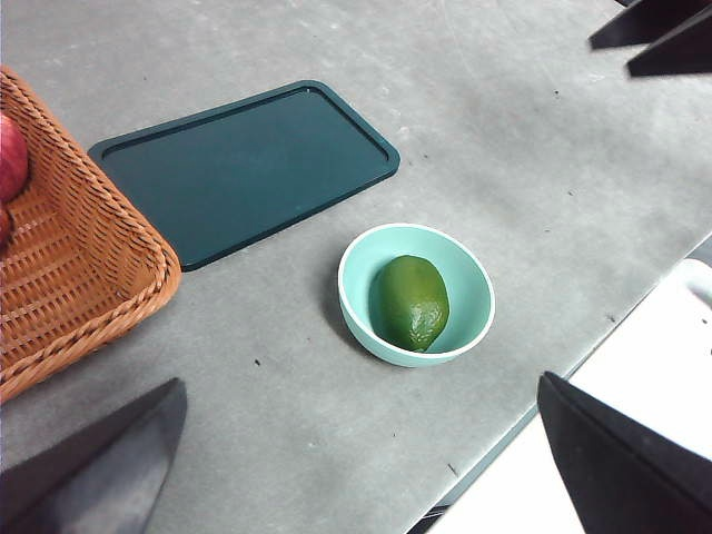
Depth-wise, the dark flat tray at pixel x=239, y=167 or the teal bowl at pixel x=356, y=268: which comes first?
the teal bowl
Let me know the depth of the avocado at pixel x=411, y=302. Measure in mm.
382 millimetres
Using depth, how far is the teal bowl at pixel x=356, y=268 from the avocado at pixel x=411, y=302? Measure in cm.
5.6 centimetres
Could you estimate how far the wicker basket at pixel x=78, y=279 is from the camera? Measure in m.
0.378 metres
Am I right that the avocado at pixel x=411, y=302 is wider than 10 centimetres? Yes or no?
no
